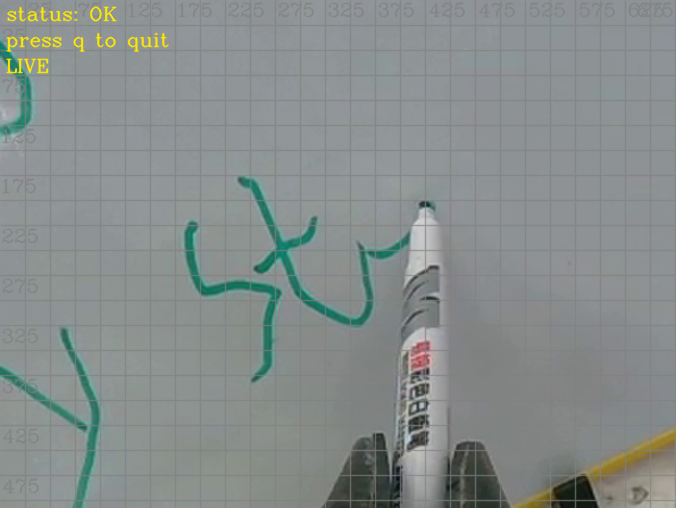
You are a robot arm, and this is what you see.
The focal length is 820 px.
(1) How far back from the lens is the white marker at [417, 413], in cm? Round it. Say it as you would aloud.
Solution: Fourteen centimetres.
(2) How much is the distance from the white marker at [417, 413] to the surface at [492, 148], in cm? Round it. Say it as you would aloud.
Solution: Nine centimetres.
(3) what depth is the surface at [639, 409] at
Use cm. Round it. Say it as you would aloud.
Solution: Twenty-six centimetres.
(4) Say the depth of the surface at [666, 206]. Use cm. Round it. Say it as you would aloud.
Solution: Twenty-three centimetres.
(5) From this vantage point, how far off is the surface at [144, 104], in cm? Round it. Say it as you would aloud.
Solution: Twenty centimetres.
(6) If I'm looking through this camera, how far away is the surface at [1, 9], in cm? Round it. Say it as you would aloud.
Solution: Nineteen centimetres.
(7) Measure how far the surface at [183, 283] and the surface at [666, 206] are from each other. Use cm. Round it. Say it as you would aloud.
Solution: Fourteen centimetres.
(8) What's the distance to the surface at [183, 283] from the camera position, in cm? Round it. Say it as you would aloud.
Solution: Twenty-two centimetres.
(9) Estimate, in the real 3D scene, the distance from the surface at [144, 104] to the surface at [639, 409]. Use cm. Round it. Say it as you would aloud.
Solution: Eighteen centimetres.
